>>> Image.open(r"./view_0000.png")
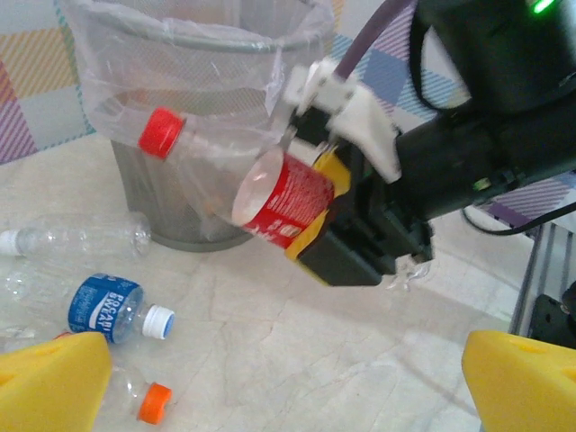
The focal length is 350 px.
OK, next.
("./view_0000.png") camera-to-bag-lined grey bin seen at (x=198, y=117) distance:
0.311 metres
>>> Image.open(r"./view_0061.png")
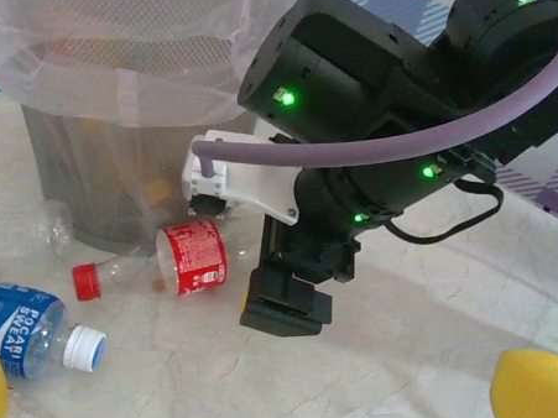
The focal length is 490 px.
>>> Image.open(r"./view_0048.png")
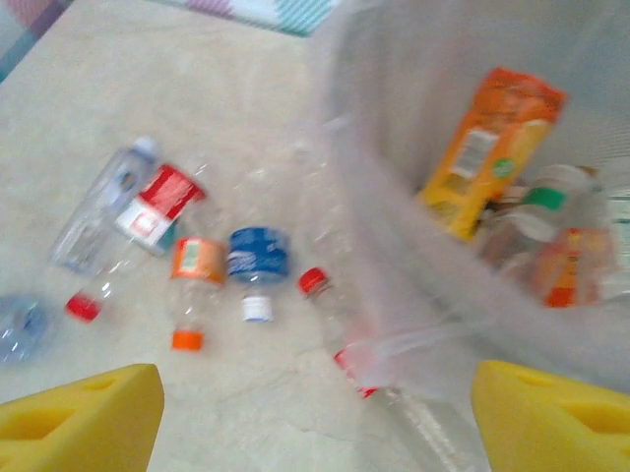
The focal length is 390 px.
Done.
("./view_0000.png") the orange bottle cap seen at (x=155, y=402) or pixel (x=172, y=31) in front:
pixel (x=172, y=31)
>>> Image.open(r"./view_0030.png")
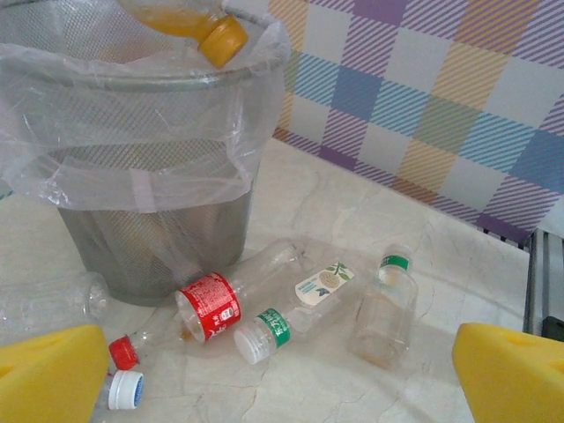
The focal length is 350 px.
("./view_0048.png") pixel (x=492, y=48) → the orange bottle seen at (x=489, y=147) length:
0.068 metres
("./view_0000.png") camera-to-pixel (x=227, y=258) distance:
0.471 metres
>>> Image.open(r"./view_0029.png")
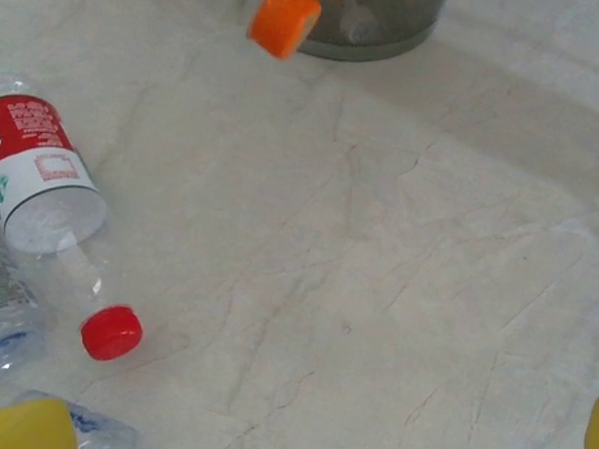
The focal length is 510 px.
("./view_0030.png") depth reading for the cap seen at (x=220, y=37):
0.217 metres
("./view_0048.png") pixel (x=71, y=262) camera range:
0.427 metres
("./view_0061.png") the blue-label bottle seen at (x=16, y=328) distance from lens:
0.329 metres
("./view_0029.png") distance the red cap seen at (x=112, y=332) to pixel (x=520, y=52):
0.463 metres
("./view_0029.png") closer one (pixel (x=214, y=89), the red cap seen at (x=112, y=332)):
the red cap seen at (x=112, y=332)
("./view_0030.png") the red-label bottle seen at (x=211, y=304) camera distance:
0.353 metres
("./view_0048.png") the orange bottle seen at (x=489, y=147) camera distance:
0.282 metres
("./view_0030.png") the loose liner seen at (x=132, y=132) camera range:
0.232 metres
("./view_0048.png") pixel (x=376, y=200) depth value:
0.144 metres
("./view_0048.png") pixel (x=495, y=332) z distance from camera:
0.123 metres
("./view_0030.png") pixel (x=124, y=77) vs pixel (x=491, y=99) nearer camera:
pixel (x=124, y=77)
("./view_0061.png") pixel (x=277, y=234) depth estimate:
0.310 metres
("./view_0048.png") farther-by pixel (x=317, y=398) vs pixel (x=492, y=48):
0.115 metres
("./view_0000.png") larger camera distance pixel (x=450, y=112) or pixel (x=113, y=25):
pixel (x=113, y=25)
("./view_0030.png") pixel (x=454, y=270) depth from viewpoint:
0.513 metres
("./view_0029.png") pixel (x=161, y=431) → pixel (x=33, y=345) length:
0.093 metres
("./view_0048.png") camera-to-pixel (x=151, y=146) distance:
0.482 metres
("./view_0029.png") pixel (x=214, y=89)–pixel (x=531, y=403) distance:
0.353 metres
